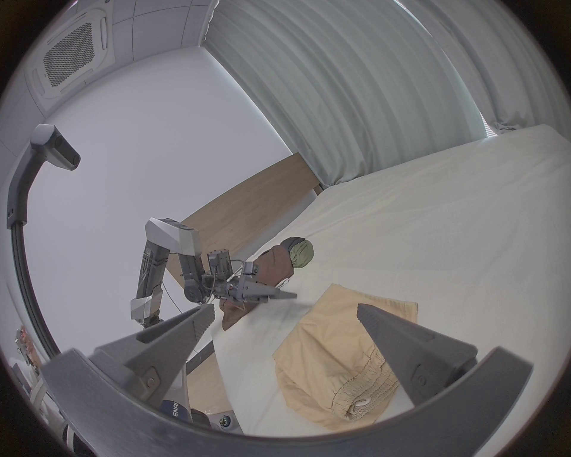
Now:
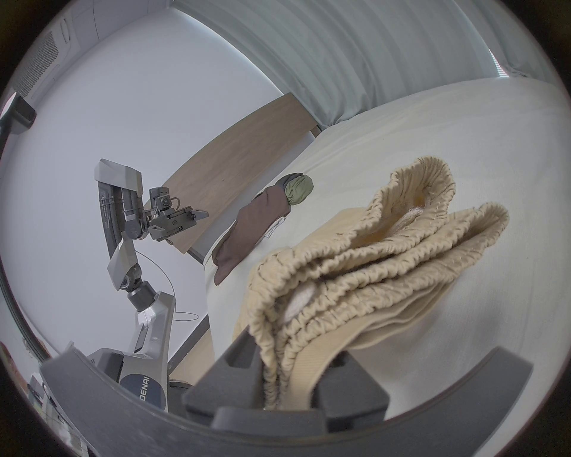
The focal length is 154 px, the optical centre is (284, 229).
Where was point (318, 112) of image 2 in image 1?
[321, 173]
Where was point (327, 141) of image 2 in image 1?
[327, 205]
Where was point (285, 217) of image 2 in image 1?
[289, 279]
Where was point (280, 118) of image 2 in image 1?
[287, 177]
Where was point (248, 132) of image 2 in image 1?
[258, 187]
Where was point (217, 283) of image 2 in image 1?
[225, 328]
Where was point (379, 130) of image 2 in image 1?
[372, 205]
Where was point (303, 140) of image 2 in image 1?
[306, 197]
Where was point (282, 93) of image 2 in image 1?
[291, 152]
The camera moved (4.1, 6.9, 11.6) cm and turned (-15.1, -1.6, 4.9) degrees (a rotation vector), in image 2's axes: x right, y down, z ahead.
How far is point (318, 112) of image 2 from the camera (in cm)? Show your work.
Same point in image 1: (321, 173)
Lens distortion: too large to triangulate
Depth by eye ≈ 112.7 cm
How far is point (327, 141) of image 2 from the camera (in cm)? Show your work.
Same point in image 1: (327, 205)
Lens distortion: too large to triangulate
Depth by eye ≈ 83.8 cm
